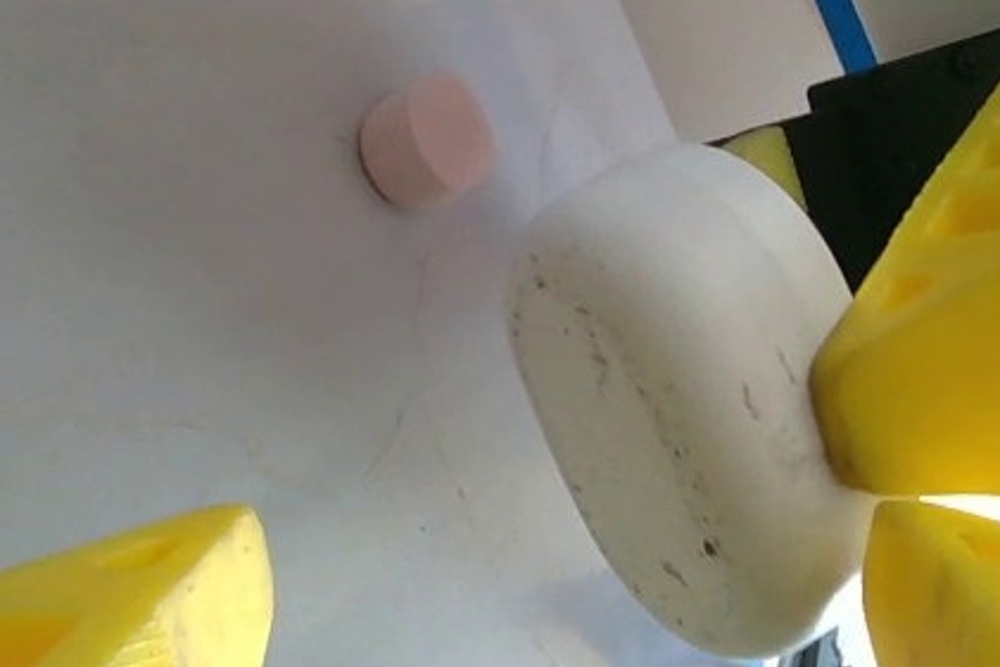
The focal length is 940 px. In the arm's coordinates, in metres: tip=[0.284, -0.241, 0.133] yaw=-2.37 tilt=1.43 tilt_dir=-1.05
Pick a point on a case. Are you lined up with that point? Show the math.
Case: pixel (680, 395)
Where the gripper would land if it went straight down: (565, 550)
Offset right in the image ≈ -0.005 m (measured parallel to the ground, though from here the point appears right of the landing spot)
Offset up in the image ≈ 0.009 m
Image right, in the arm's axes = (cos(yaw), sin(yaw)) = (cos(-2.37), sin(-2.37)) = (-0.717, -0.697)
Image up, in the arm's axes = (-sin(yaw), cos(yaw)) = (0.697, -0.717)
Move = offset right · image right + offset up · image up = -0.005 · (-0.717, -0.697) + 0.009 · (0.697, -0.717) = (0.010, -0.003) m
Goal = tip + move = (0.284, -0.241) + (0.010, -0.003) = (0.294, -0.244) m
Length of the move = √(0.010² + (-0.003)²) = 0.010 m
Lined up (within 0.02 m)? 0.010 < 0.02, so yes
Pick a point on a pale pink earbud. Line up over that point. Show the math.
Pale pink earbud: pixel (426, 138)
Where the gripper would land if it went straight down: (565, 550)
Offset right in the image ≈ 0.063 m (measured parallel to the ground, though from here the point appears left of the landing spot)
Offset up in the image ≈ 0.195 m
Image right, in the arm's axes = (cos(yaw), sin(yaw)) = (cos(-2.37), sin(-2.37)) = (-0.717, -0.697)
Image up, in the arm's axes = (-sin(yaw), cos(yaw)) = (0.697, -0.717)
Move = offset right · image right + offset up · image up = 0.063 · (-0.717, -0.697) + 0.195 · (0.697, -0.717) = (0.091, -0.184) m
Goal = tip + move = (0.284, -0.241) + (0.091, -0.184) = (0.375, -0.425) m
Length of the move = √(0.091² + (-0.184)²) = 0.205 m
Lined up to begin with (within 0.02 m)? 0.205 ≥ 0.02, so no
